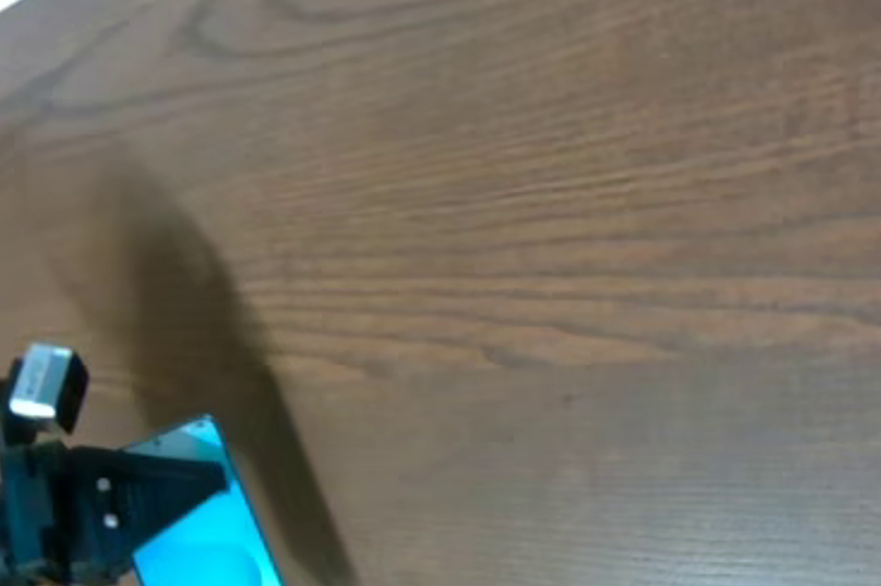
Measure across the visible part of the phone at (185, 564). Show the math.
Physical span ≈ 6.7 cm
Endpoints: (142, 583), (261, 533)
Apparent span = √((261 - 142)² + (583 - 533)²) = 129 px
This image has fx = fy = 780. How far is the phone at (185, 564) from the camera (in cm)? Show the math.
Distance = focal length × physical span / apparent span = 780 × 6.7 / 129 = 40.5 cm
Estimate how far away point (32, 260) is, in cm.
64.8
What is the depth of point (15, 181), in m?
0.664
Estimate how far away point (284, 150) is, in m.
0.490
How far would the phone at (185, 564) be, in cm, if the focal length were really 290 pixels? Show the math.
Distance = focal length × physical span / apparent span = 290 × 6.7 / 129 = 15.1 cm
